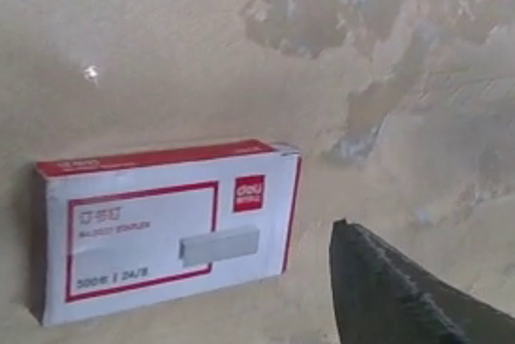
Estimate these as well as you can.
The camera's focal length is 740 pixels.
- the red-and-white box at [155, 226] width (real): 4 cm
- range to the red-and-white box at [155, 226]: 19 cm
